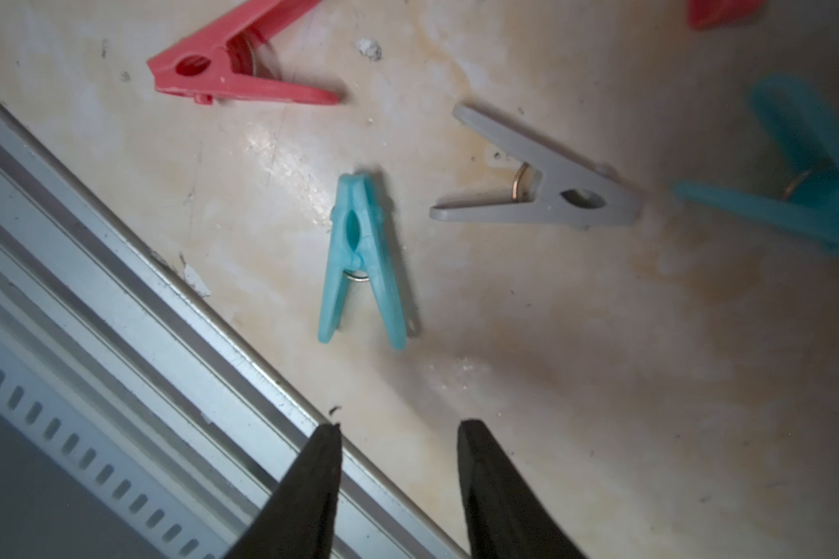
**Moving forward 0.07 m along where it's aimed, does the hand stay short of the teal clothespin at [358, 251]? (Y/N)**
N

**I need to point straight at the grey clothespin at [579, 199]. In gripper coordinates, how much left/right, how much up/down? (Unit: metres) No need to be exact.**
right: 0.05 m, up: 0.06 m

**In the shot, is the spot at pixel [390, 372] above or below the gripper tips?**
above

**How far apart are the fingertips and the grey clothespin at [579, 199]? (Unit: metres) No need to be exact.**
around 0.09 m

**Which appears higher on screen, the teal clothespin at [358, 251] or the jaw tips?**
the teal clothespin at [358, 251]

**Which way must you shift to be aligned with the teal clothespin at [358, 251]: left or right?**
left

